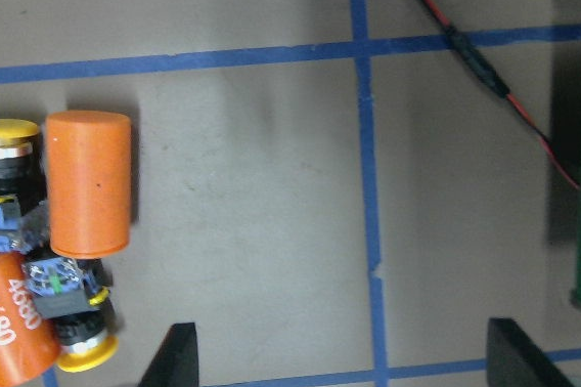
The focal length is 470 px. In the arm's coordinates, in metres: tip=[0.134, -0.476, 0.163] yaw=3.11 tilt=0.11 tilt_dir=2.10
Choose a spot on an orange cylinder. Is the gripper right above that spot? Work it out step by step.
Orange cylinder: pixel (88, 142)
Spot straight below the gripper: (306, 195)
Gap right in the picture ≈ -0.123 m
Gap up in the picture ≈ 0.048 m
Picture right, in the arm's axes = (cos(yaw), sin(yaw)) = (cos(3.11), sin(3.11)) = (-1.000, 0.032)
Picture up, in the arm's axes = (-sin(yaw), cos(yaw)) = (-0.032, -1.000)
Move = gap right * picture right + gap up * picture up = -0.123 * (-1.000, 0.032) + 0.048 * (-0.032, -1.000) = (0.121, -0.052) m
Goal = tip + move = (0.134, -0.476) + (0.121, -0.052) = (0.255, -0.528) m
Length of the move = sqrt(0.121^2 + (-0.052)^2) = 0.132 m
Lined up (within 0.02 m)? 0.132 >= 0.02, so no
